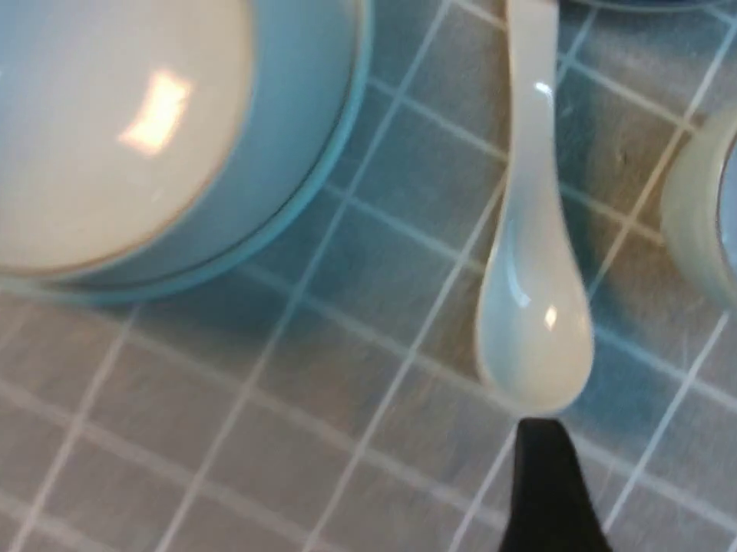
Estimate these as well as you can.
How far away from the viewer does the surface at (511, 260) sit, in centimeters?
24 cm
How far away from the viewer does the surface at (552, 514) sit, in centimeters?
8 cm
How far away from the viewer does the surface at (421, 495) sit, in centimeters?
26 cm
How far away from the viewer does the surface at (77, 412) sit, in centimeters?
26 cm
